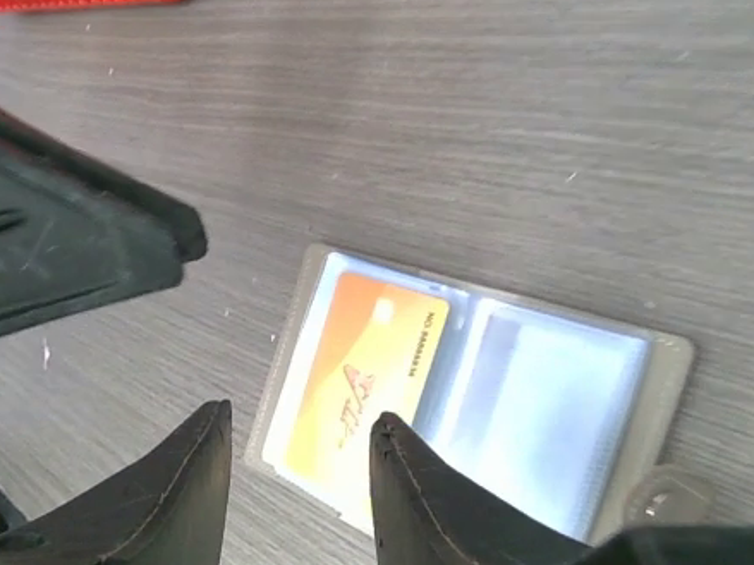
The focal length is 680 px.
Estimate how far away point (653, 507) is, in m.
0.201
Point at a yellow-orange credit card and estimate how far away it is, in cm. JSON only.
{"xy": [382, 328], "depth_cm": 25.8}
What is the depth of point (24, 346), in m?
0.453
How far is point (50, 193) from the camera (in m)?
0.145
